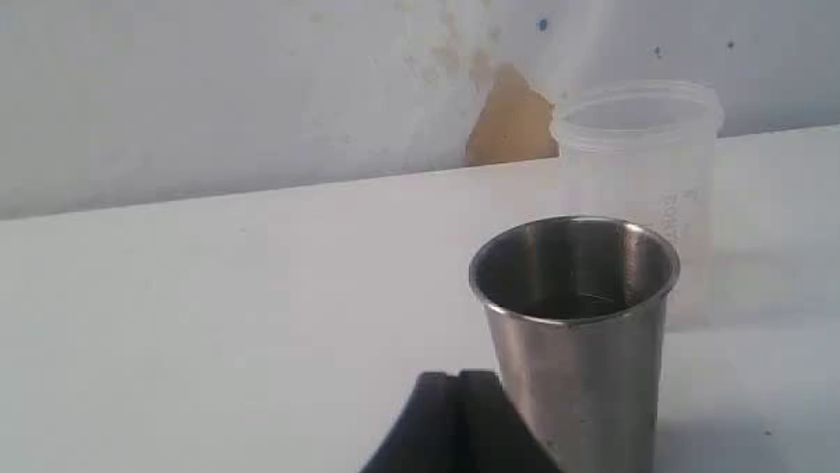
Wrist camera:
Give the along-axis distance from the fingertip plane to the tumbler at x=578, y=348.
[A] 27.4 centimeters
[B] 6.6 centimeters
[C] 13.4 centimeters
Answer:
[C] 13.4 centimeters
How far is the frosted cup at x=643, y=189 from the end of the gripper fingers?
[A] 31.4 centimeters
[B] 44.4 centimeters
Answer:
[A] 31.4 centimeters
You're trying to reach the tumbler at x=578, y=348. Move left or right?
[A] left
[B] right
Answer:
[B] right
